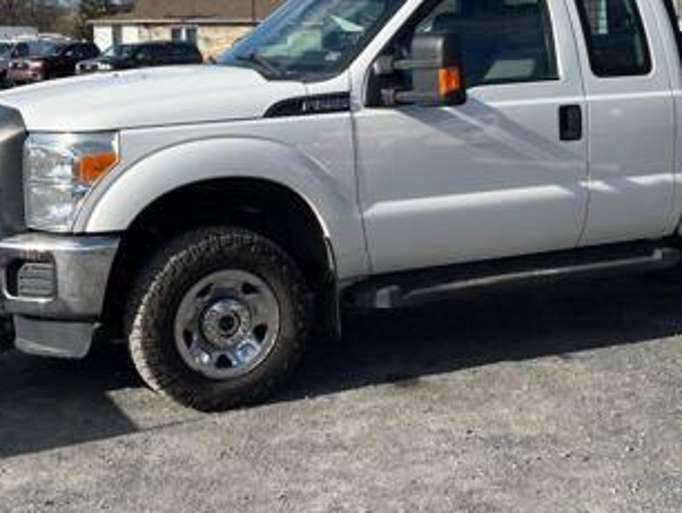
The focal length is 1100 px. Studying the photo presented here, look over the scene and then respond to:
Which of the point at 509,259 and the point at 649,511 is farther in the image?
the point at 509,259

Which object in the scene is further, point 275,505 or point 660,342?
point 660,342

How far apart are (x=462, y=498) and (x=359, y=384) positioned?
55.9 inches

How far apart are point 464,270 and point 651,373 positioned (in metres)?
1.10

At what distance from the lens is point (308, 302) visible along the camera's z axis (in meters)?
5.20

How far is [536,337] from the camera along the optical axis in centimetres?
634

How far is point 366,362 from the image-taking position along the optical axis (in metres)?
5.94

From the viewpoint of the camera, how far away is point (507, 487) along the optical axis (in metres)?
4.31

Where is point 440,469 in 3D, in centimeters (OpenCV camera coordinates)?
(40, 85, 450)

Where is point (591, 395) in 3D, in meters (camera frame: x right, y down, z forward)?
(1.20, 0.66, 5.34)

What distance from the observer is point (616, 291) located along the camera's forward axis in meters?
7.44

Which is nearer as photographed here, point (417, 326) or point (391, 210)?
point (391, 210)

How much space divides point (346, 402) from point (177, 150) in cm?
147

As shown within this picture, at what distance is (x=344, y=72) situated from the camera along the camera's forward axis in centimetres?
512

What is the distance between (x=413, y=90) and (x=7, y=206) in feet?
6.29

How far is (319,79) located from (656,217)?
2083 mm

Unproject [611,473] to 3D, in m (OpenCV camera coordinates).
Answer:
(1.07, 0.86, 4.43)

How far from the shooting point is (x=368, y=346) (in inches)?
246

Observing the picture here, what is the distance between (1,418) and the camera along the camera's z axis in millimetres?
5162

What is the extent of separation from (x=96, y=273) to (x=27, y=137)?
678 millimetres

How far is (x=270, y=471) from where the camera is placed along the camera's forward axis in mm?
4501

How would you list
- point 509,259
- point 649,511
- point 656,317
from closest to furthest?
point 649,511 → point 509,259 → point 656,317

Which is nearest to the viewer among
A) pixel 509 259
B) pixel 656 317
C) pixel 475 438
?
pixel 475 438
